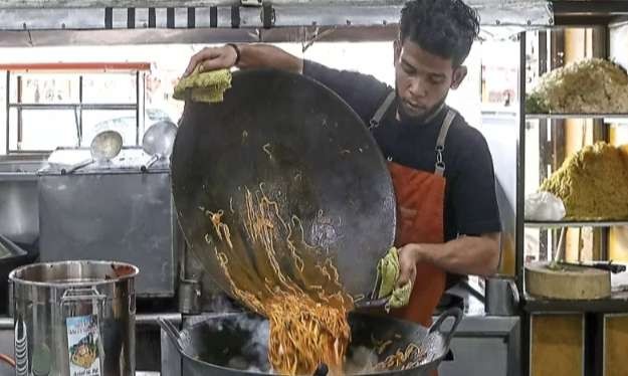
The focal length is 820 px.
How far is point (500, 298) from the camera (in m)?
3.045
